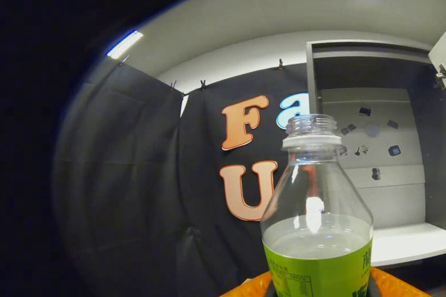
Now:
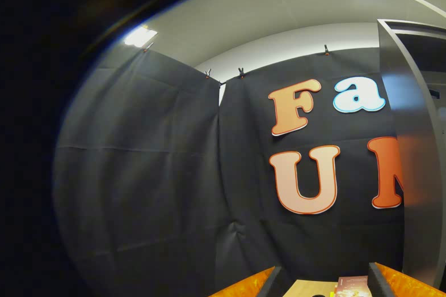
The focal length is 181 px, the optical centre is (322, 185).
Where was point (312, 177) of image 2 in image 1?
[255, 188]
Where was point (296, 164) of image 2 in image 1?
[241, 177]
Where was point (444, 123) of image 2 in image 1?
[368, 141]
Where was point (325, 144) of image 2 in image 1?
[266, 159]
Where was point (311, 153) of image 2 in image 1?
[254, 167]
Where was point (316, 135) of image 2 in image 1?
[259, 150]
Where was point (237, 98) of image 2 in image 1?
[196, 111]
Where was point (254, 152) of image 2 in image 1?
[208, 164]
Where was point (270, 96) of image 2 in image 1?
[224, 111]
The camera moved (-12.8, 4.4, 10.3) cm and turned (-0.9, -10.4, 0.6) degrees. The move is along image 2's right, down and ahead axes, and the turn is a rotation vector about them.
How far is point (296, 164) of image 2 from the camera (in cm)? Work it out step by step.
Same point in image 1: (241, 177)
Lens distortion: too large to triangulate
Depth by eye: about 75.9 cm
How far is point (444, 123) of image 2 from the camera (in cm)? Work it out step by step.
Same point in image 1: (368, 141)
Lens distortion: too large to triangulate
Depth by eye: about 48.0 cm
